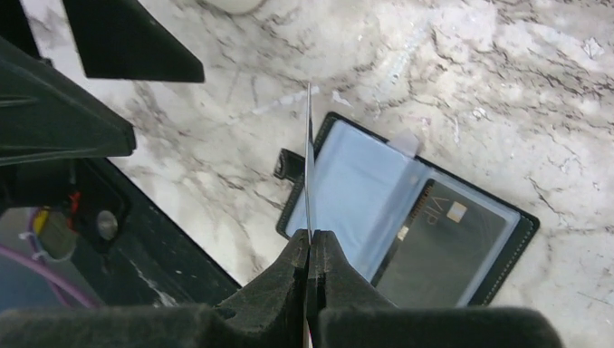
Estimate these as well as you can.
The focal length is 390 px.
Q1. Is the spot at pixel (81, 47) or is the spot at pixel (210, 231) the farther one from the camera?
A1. the spot at pixel (210, 231)

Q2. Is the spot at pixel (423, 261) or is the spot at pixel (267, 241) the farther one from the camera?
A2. the spot at pixel (267, 241)

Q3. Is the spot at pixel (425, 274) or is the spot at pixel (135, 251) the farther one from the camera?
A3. the spot at pixel (135, 251)

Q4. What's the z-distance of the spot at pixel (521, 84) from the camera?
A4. 22.9 centimetres

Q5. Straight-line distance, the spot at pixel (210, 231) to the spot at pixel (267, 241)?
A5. 6.1 centimetres

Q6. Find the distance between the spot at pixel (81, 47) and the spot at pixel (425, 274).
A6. 25.0 centimetres

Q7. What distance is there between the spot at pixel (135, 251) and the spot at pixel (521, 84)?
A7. 36.6 centimetres

